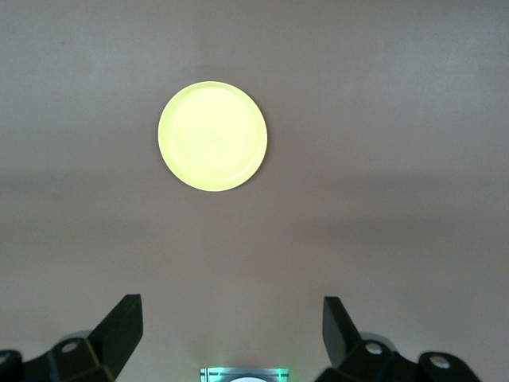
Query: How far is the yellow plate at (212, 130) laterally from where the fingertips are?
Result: left: 6.1cm
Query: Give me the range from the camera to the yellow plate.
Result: 53.0cm
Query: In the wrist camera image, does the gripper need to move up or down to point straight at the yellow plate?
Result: up
